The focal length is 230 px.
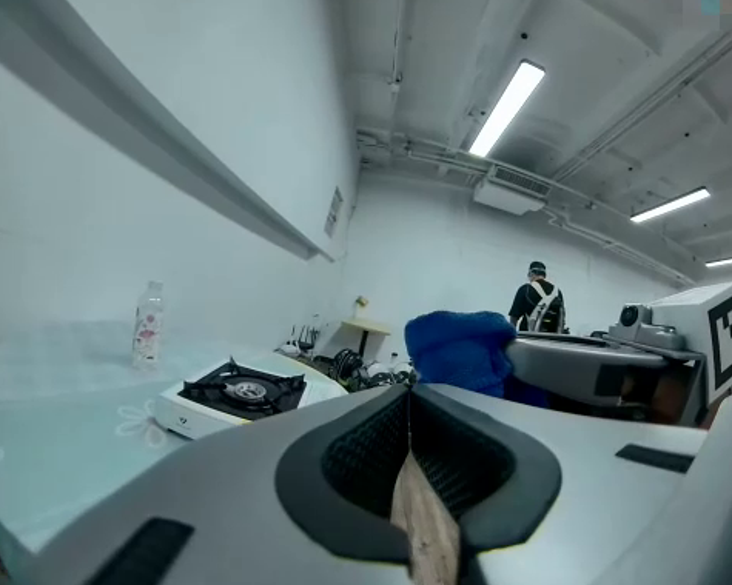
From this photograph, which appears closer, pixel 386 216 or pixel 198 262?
pixel 198 262

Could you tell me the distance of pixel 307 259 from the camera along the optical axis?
104.87 inches

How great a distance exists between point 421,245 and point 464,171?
4.081 ft

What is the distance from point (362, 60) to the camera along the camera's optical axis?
59.69 inches

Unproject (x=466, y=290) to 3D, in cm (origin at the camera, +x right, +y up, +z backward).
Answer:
(142.4, 1.9, -312.7)

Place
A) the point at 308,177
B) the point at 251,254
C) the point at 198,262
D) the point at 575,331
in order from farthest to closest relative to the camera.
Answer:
the point at 575,331 > the point at 308,177 > the point at 251,254 > the point at 198,262

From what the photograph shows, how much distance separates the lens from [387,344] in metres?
3.152

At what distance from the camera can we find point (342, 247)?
3225 mm

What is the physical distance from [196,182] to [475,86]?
2.407 m

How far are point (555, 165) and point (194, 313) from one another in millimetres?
4163

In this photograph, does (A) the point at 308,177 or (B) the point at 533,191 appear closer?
(A) the point at 308,177

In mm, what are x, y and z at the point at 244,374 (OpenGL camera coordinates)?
(-285, -193, -516)

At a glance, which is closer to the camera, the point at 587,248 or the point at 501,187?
the point at 501,187

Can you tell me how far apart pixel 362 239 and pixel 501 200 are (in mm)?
2109

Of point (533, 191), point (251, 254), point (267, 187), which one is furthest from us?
point (533, 191)

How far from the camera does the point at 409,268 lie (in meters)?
3.222

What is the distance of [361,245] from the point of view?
10.812 ft

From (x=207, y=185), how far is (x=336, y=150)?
5.153 feet

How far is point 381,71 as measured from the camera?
5.238 ft

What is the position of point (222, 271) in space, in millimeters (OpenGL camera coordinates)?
(-851, 110, -1303)

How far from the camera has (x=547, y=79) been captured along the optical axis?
1.242 meters

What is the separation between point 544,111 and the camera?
5.283 ft

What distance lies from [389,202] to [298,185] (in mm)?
1968
